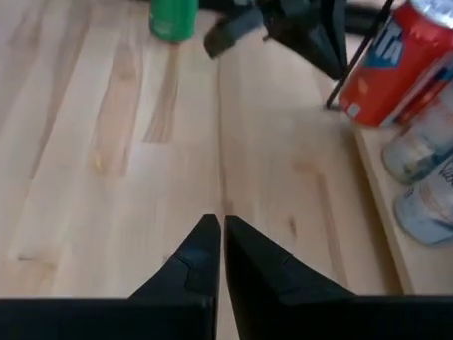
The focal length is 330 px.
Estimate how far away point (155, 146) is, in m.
0.356
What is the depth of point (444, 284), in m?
0.265
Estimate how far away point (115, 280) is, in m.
0.272
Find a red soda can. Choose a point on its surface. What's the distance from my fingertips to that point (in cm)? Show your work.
Where the fingertips would meet: at (228, 232), depth ≈ 10.9 cm
Red soda can: at (423, 33), depth ≈ 27.3 cm
Forward = object depth - fingertip depth = 27.3 - 10.9 = 16.4 cm
Right of the fingertips ≈ 18.3 cm
Down from the fingertips ≈ -14.1 cm
Distance = √(forward² + right² + down²) = √(16.4² + 18.3² + (-14.1)²) = 28.3 cm
